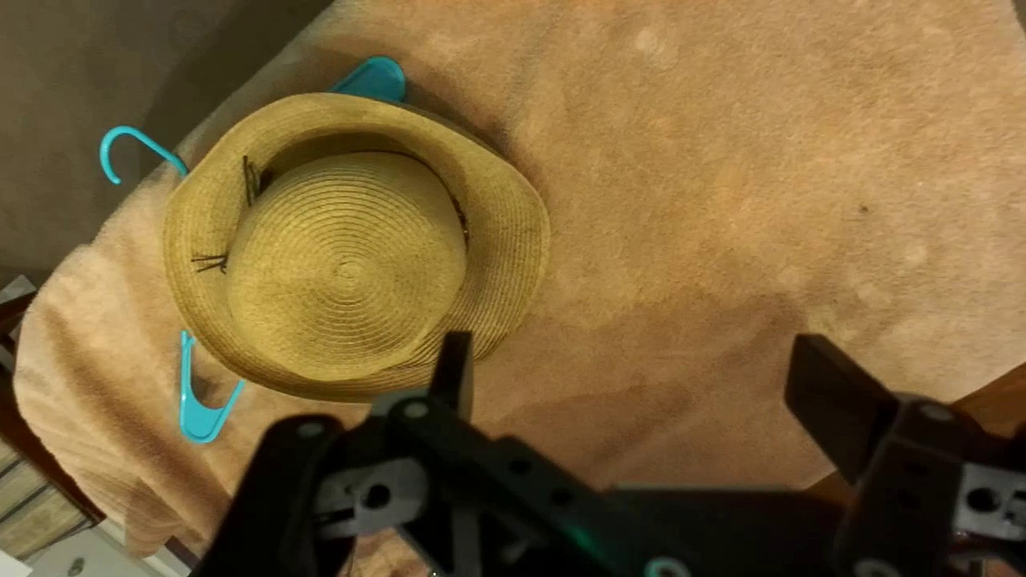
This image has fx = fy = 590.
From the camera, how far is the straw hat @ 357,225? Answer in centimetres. about 41.3 centimetres
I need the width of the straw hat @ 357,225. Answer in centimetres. about 31.2 centimetres
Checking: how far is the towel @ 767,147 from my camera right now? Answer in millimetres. about 476 millimetres
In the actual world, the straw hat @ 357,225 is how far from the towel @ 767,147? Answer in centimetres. about 32.8 centimetres
